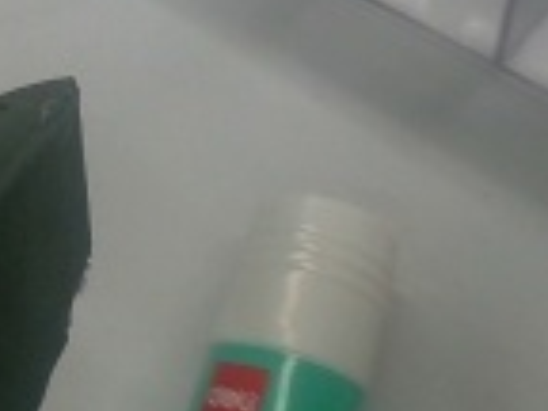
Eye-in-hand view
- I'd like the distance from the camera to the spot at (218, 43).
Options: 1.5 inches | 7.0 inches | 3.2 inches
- 7.0 inches
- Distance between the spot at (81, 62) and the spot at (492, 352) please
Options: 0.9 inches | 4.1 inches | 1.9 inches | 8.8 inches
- 4.1 inches
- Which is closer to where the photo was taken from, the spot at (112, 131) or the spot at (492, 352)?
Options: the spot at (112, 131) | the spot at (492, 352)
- the spot at (492, 352)
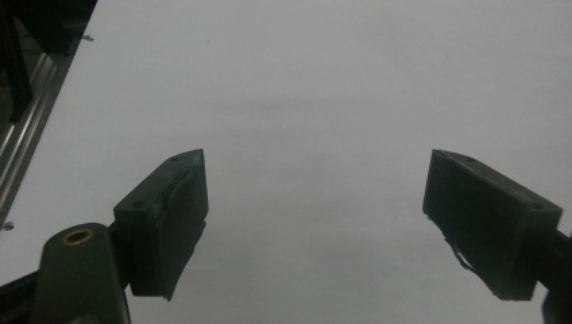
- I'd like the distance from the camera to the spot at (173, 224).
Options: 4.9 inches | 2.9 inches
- 2.9 inches
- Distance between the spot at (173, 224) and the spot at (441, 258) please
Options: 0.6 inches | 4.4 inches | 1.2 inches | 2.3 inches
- 4.4 inches
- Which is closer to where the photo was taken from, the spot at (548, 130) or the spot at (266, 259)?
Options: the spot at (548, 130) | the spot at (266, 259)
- the spot at (266, 259)
